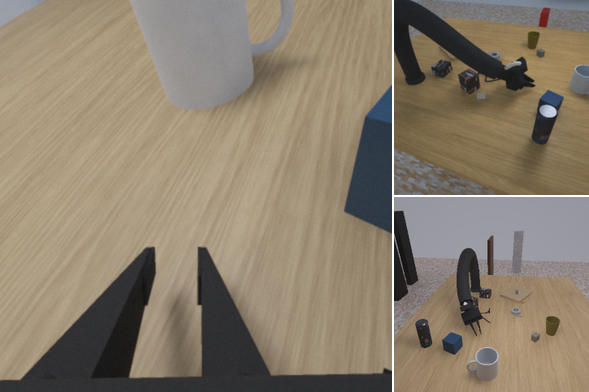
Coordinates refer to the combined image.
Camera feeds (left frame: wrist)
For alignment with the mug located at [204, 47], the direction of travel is right.
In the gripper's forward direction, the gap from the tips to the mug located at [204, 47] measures 11.2 cm.
